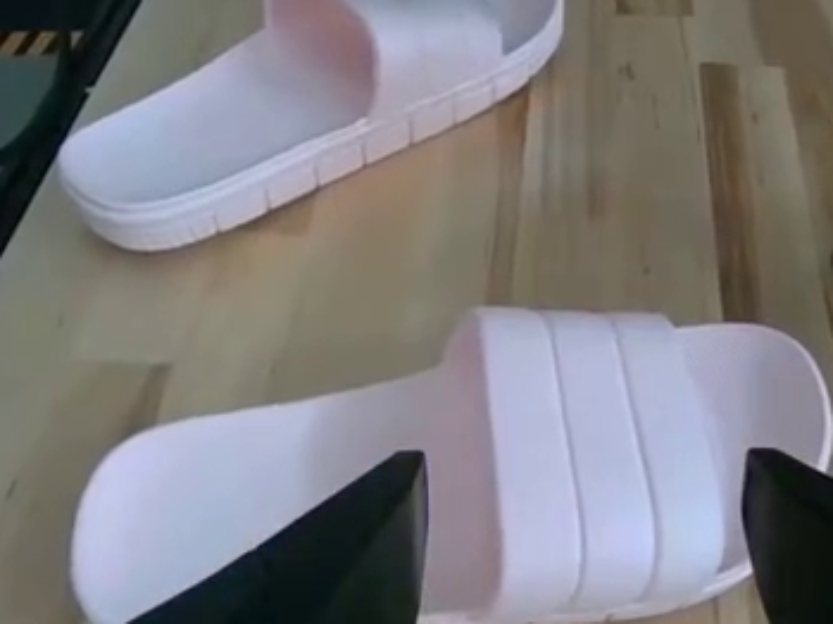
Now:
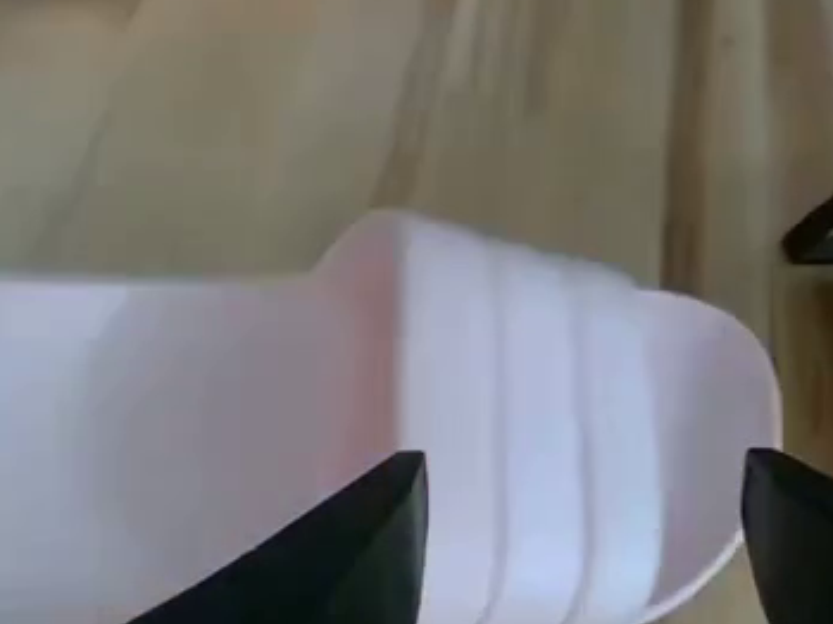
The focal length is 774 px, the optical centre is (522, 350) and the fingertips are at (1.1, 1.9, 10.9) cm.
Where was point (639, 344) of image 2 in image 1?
[684, 371]
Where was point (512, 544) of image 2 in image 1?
[590, 535]
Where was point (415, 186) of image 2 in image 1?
[512, 287]
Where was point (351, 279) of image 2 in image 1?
[457, 362]
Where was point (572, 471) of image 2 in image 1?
[633, 474]
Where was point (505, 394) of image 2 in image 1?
[571, 424]
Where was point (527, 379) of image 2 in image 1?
[587, 411]
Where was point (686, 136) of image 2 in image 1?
[730, 199]
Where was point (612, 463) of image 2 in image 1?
[667, 461]
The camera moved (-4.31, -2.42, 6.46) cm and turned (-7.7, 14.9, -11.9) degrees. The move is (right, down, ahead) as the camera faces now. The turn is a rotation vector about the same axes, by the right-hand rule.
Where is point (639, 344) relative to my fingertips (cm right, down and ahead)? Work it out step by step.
Match in image 1: (684, 371)
Lens distortion: small
Corrected for the turn = (684, 371) rotated by (7.7, -14.9, 11.9) degrees = (485, 279)
Disparity in x = 485 - 639 = -154 px
Pixels from centre = 485 - 522 = -37 px
Depth = (focal length · move right - pixels from centre · move ahead) / disparity = (774 · (-4.31) - (-37) · 6.46) / (-154) = (-3335.94 - (-239.02)) / (-154) = -3096.92 / (-154) = 20.1 cm
Right of the camera = (x - centre x) · depth / focal length = (639 - 522) · 20.1 / 774 = 3.0 cm
Down from the camera = (y - centre y) · depth / focal length = (344 - 350) · 20.1 / 774 = -0.2 cm
Offset = (right, down, depth) - fingertips = (3.0, -0.2, 20.1) - (1.1, 1.9, 10.9) = (1.9, -2.1, 9.2) cm
Is that point where the fingertips would close? no
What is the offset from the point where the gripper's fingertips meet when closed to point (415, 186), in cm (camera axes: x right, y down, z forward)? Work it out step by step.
Match in image 1: (512, 287)
Lens distortion: small
Corrected for the turn = (512, 287) rotated by (7.7, -14.9, 11.9) degrees = (330, 154)
Disparity in x = 330 - 415 = -85 px
Pixels from centre = 330 - 522 = -192 px
Depth = (focal length · move right - pixels from centre · move ahead) / disparity = (774 · (-4.31) - (-192) · 6.46) / (-85) = (-3335.94 - (-1240.32)) / (-85) = -2095.62 / (-85) = 24.7 cm
Right of the camera = (x - centre x) · depth / focal length = (415 - 522) · 24.7 / 774 = -3.4 cm
Down from the camera = (y - centre y) · depth / focal length = (186 - 350) · 24.7 / 774 = -5.2 cm
Offset = (right, down, depth) - fingertips = (-3.4, -5.2, 24.7) - (1.1, 1.9, 10.9) = (-4.5, -7.1, 13.8) cm
Is that point where the fingertips would close? no
